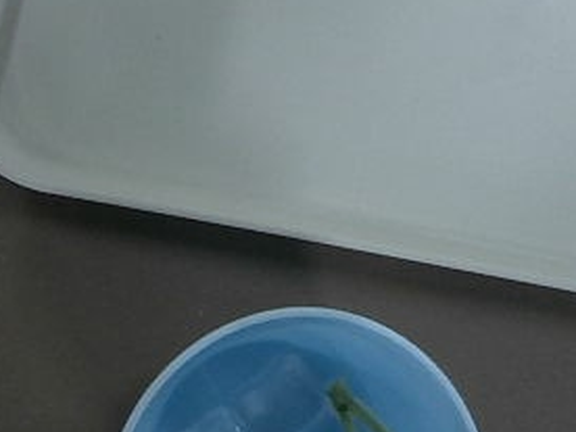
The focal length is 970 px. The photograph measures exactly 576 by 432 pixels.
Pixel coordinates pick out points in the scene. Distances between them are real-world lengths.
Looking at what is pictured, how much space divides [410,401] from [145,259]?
0.094 metres

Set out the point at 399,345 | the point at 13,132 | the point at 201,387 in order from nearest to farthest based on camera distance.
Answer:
the point at 399,345, the point at 201,387, the point at 13,132

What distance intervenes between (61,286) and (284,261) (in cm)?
6.4

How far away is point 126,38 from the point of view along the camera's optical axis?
28.5cm

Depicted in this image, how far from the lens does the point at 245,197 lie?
0.285m

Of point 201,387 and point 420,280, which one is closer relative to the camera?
point 201,387

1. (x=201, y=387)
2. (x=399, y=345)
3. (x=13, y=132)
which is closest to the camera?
(x=399, y=345)

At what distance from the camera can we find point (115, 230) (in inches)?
11.06

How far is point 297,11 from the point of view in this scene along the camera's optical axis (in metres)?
0.293

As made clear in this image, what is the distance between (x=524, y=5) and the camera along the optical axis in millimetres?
304

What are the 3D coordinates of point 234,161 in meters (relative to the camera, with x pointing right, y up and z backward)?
(-0.016, 0.016, -0.286)

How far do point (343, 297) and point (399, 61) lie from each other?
7.4 centimetres

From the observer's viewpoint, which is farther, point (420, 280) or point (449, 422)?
point (420, 280)

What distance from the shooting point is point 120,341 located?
27.8 cm

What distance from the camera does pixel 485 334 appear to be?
0.963ft

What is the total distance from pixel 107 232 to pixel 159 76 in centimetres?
4.8

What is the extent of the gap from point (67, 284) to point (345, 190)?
0.277 ft

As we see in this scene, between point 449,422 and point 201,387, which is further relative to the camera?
point 201,387

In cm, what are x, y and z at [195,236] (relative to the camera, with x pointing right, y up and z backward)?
(-2.7, -0.6, -28.4)

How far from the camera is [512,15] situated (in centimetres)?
30.3

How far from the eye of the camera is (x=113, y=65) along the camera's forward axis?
0.930ft

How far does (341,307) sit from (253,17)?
0.091 m

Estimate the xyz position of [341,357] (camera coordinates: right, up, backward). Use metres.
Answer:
(0.013, -0.033, -0.236)
